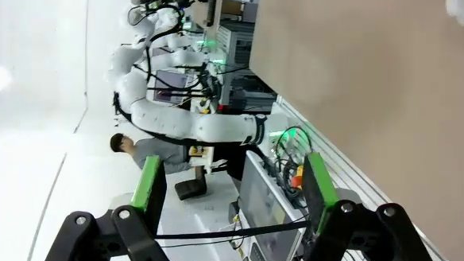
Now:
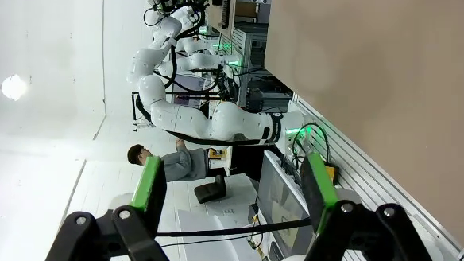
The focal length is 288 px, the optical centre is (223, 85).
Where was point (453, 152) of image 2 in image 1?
[440, 165]
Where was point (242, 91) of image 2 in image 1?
[225, 89]
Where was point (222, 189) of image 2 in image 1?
[203, 187]
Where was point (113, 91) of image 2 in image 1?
[95, 85]
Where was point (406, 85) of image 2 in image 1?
[395, 96]
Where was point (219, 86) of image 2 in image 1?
[202, 83]
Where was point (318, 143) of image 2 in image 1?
[301, 146]
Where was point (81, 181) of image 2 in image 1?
[61, 175]
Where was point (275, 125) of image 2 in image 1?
[258, 127]
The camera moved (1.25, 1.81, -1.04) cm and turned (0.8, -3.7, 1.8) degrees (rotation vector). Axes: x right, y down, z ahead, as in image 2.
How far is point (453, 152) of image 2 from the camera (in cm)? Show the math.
Same point in image 1: (440, 165)
Lens distortion: too large to triangulate
Depth by eye ≈ 36.6 cm
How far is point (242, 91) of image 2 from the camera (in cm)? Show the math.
Same point in image 1: (225, 89)
Lens distortion: small
With the camera's turn undone = (225, 89) rotated by (-0.8, 3.7, -1.8) degrees = (244, 93)
Disparity in x = 244 - 242 = 2 px, too small to triangulate
Depth by eye ≈ 222.6 cm
